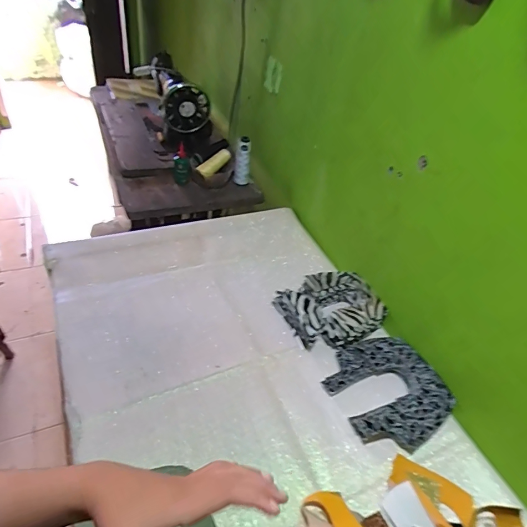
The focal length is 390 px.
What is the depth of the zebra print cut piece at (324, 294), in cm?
80.6
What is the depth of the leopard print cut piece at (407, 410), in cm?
68.6
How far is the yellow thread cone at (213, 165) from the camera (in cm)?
111.7
